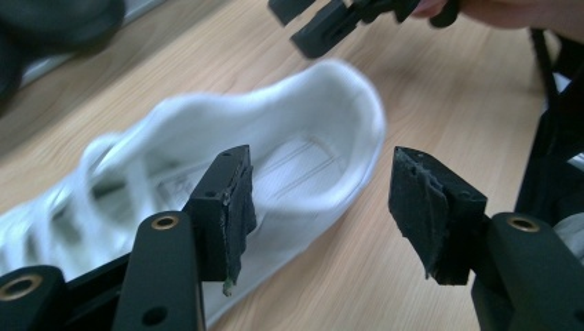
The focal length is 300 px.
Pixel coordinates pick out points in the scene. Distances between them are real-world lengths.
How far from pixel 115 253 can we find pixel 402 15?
221 millimetres

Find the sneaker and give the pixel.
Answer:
(303,117)

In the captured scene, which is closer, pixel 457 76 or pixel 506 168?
pixel 506 168

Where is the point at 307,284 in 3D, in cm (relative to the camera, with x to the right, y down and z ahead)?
(1.1, 7.8, 19.4)

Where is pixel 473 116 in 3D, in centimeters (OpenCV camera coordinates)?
(17.8, -4.7, 28.9)

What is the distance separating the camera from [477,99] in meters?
0.300

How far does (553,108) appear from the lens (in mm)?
312

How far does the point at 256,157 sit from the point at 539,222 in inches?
6.60

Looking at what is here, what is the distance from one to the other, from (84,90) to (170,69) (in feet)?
0.214

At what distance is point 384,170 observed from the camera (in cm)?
24.3

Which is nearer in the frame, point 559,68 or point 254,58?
point 254,58

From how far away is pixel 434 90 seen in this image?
29.5 centimetres

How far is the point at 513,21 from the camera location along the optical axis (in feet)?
0.743

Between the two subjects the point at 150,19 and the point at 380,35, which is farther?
the point at 380,35

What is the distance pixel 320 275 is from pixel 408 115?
0.167 meters

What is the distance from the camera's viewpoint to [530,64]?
0.343 m

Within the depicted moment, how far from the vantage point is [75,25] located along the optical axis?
0.685 feet

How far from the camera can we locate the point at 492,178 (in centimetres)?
26.0
